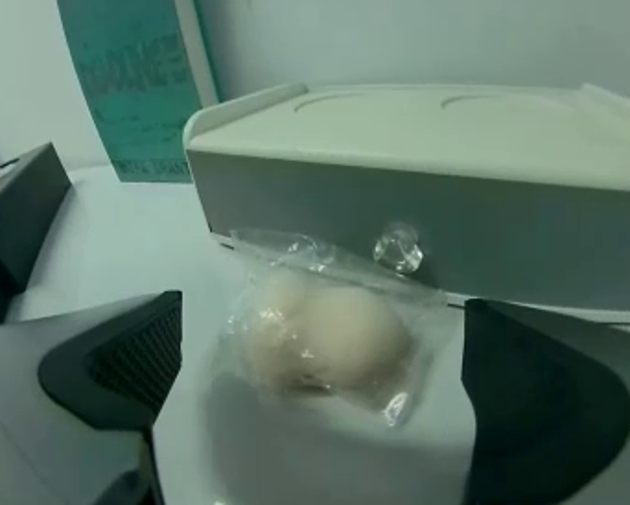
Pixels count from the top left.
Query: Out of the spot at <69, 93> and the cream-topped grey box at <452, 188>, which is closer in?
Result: The cream-topped grey box at <452, 188>, it seems.
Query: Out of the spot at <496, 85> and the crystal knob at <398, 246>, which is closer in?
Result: The crystal knob at <398, 246>, it seems.
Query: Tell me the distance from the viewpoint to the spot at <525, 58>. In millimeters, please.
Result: 151 mm or so.
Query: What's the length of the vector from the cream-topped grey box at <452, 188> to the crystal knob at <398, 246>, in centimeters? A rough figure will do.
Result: Estimated: 3 cm.
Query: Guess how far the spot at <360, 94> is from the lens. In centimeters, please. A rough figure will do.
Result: Maybe 18 cm.
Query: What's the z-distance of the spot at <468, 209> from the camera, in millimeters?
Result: Looks like 89 mm.
